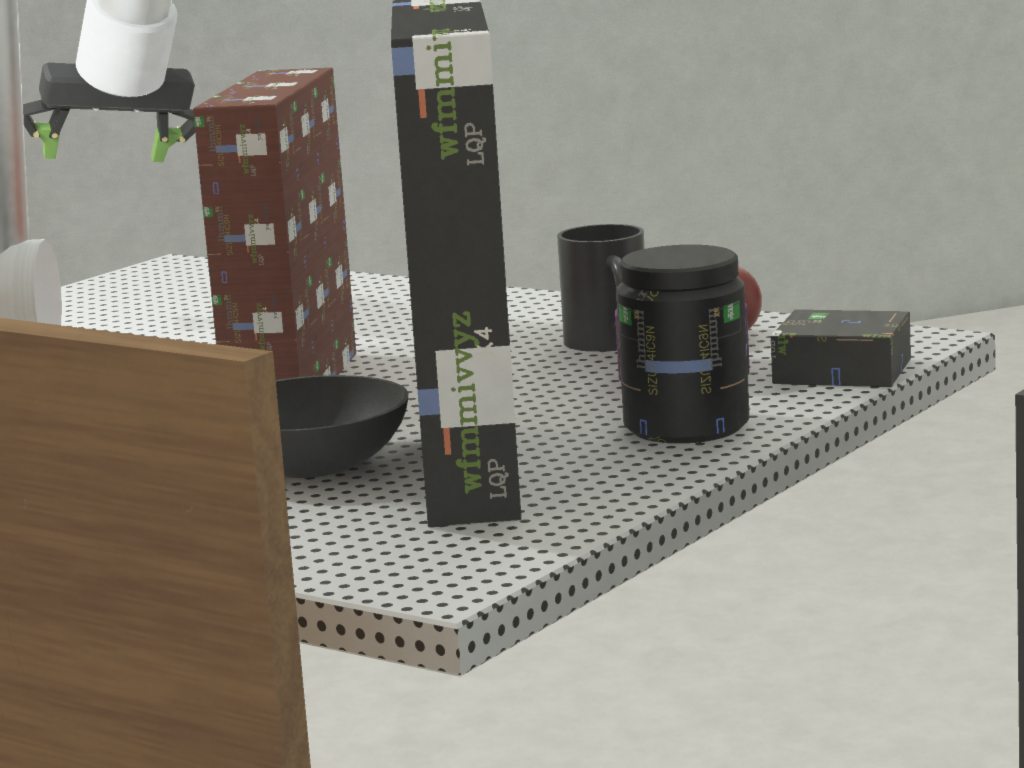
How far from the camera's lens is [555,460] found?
157.7 centimetres

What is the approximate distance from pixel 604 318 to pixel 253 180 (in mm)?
304

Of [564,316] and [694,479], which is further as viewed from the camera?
[564,316]

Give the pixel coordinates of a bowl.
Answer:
(335, 408)

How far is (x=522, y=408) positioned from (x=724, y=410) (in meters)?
0.170

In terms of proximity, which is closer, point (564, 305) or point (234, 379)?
point (234, 379)

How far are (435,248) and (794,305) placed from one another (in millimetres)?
4127

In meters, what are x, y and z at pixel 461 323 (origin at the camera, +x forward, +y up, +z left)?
(1.430, 0.035, 0.029)

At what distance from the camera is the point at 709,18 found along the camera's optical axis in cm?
526.6

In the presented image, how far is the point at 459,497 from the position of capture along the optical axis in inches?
57.35

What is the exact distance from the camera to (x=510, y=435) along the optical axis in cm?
144.8

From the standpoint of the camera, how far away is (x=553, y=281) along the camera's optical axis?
5.285 m

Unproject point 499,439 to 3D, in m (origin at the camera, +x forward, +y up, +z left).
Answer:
(1.449, -0.033, 0.007)

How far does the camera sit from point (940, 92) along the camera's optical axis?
18.005 feet

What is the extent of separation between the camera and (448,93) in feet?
4.576

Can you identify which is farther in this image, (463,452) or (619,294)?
(619,294)

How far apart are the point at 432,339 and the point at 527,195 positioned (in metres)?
3.808

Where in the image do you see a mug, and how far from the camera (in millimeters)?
(593,282), 1825 millimeters

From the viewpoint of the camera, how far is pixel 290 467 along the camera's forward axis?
61.08 inches
